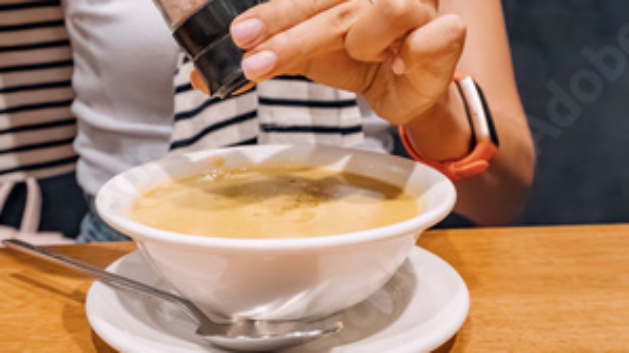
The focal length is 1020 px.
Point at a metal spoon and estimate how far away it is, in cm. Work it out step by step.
Pixel: (205, 324)
Edges: (7, 244), (339, 328)
Size in pixels = √((339 - 7)² + (328 - 244)²) = 342 px
True size ≈ 14.7 cm
Depth = focal length × true size / size in pixels = 1020 × 14.7 / 342 = 43.8 cm
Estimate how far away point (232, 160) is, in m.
0.542
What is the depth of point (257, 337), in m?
0.431
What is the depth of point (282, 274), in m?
0.423
